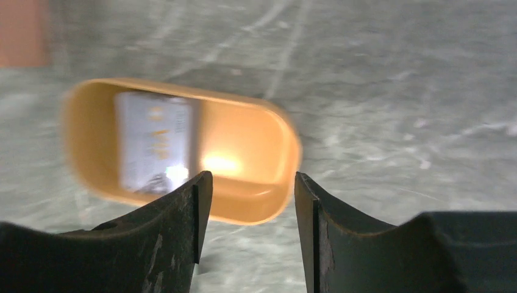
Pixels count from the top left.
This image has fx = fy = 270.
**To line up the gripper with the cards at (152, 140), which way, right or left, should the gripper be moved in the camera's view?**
Left.

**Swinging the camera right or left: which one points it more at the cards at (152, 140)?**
Left.

